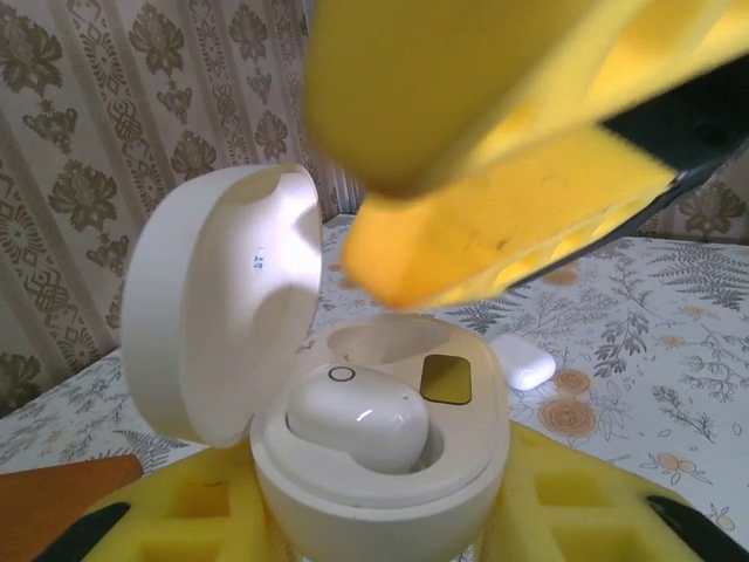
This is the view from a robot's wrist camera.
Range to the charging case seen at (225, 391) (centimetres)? Roughly 6.5 centimetres
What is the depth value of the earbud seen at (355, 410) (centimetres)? Roughly 6.2 centimetres
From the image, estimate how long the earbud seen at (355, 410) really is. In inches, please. Roughly 0.8 inches
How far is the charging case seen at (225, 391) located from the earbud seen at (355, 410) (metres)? Roughly 0.019 metres
